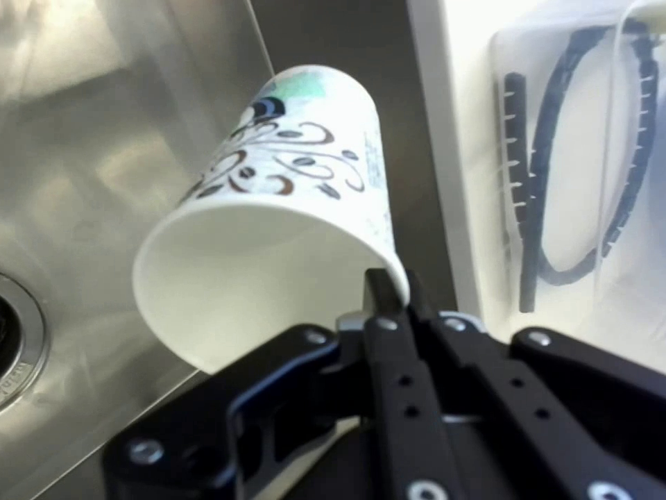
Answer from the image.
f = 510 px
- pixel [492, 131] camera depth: 11.1 in
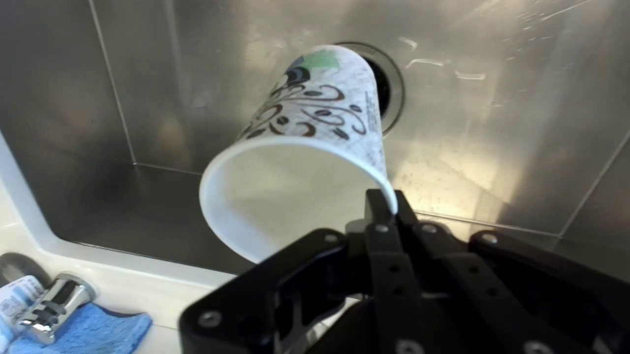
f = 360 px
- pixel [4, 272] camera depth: 14.8 in
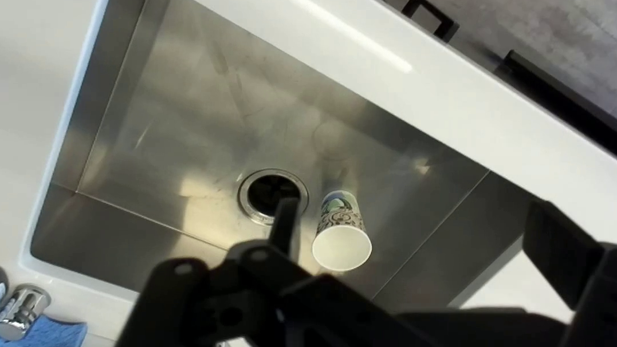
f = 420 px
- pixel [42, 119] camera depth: 18.2 in
